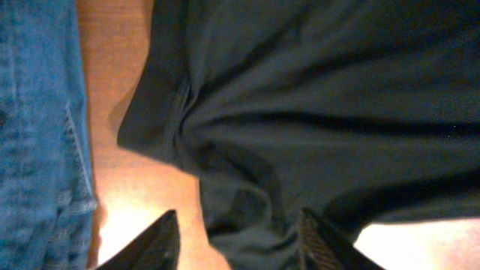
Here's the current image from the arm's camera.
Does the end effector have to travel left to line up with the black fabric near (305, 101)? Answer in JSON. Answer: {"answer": false}
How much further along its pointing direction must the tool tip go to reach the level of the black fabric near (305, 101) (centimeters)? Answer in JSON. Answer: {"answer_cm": 20.6}
